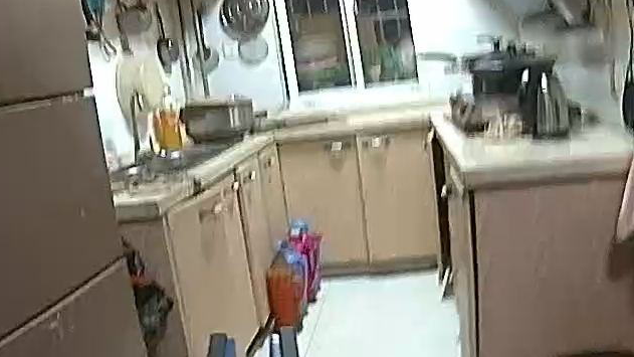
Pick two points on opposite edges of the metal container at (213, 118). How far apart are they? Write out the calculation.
Physical span ≈ 35.0 cm
Edges: (184, 123), (254, 115)
Span in the image = √((254 - 184)² + (123 - 115)²) = 70 px
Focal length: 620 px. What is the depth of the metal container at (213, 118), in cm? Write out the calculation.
Distance from the camera = focal length × physical span / span in the image = 620 × 35.0 / 70 = 310.0 cm
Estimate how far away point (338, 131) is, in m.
3.00
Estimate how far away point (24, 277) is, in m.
0.98
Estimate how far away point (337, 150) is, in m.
3.03
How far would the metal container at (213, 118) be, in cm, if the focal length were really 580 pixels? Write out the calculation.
Distance from the camera = focal length × physical span / span in the image = 580 × 35.0 / 70 = 290.0 cm
